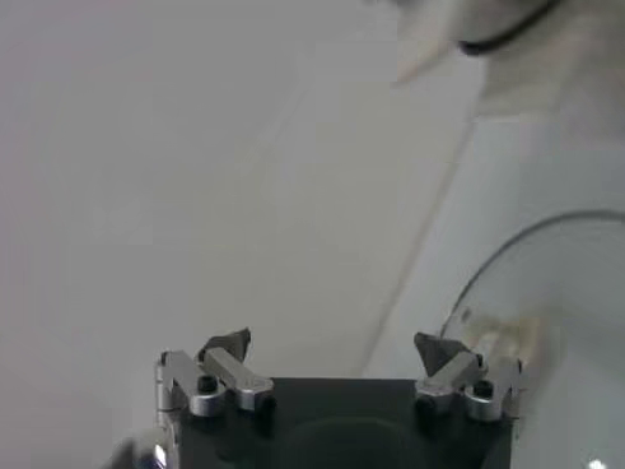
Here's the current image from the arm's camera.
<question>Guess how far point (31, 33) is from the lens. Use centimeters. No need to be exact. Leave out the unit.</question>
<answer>50</answer>
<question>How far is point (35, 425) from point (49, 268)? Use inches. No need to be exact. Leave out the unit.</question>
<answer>9</answer>
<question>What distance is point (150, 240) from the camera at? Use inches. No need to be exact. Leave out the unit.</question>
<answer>22</answer>
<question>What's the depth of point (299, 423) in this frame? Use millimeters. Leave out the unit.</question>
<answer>139</answer>
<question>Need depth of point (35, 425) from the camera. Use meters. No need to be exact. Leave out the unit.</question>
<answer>0.60</answer>
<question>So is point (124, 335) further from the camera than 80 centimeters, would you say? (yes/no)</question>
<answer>No.</answer>
